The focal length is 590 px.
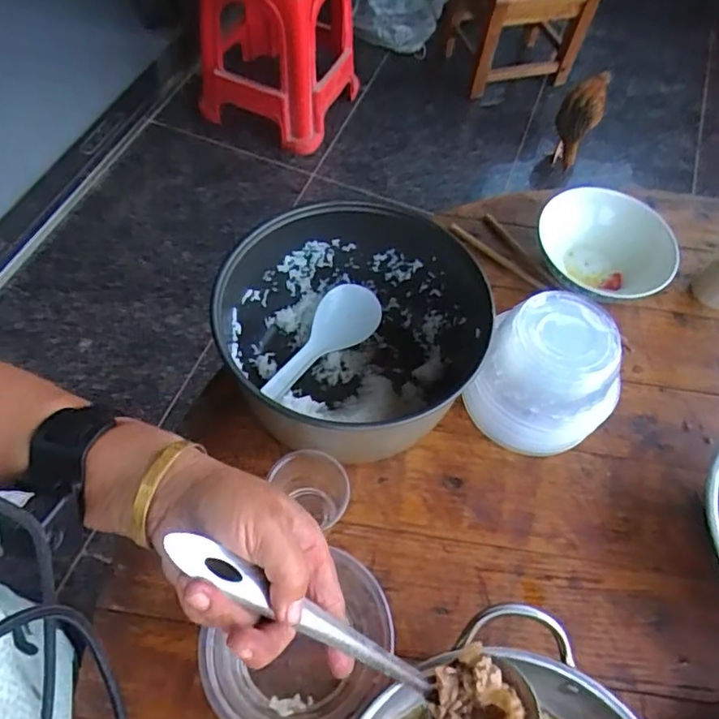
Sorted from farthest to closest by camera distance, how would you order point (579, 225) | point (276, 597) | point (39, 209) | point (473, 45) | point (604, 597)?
1. point (473, 45)
2. point (39, 209)
3. point (579, 225)
4. point (604, 597)
5. point (276, 597)

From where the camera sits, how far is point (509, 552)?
0.526 meters

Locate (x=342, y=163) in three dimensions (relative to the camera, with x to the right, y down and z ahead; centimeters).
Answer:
(-5.2, -61.5, 184.6)

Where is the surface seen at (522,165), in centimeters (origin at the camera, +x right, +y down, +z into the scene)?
(55.8, -66.6, 201.7)

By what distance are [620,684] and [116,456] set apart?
0.435 meters

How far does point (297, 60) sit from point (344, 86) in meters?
0.171

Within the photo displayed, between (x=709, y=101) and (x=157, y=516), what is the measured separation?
8.082ft

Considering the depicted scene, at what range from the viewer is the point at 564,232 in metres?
0.687

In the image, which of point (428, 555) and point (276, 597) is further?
point (428, 555)

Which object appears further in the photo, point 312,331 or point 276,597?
point 312,331

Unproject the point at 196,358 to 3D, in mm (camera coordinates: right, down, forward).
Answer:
(-385, -3, 1394)

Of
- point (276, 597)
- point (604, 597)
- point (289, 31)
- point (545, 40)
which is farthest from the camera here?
point (545, 40)

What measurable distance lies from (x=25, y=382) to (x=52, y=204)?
1.412m

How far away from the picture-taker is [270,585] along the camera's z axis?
29.6cm

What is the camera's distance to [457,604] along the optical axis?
0.498m

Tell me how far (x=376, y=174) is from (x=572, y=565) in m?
1.570

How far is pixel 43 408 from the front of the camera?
13.46 inches

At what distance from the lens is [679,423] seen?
1.987 feet

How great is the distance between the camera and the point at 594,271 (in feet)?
2.274

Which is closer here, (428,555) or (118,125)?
(428,555)

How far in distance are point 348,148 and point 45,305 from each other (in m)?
1.033

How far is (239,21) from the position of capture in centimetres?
181.9

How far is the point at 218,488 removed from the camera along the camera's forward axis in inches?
12.21
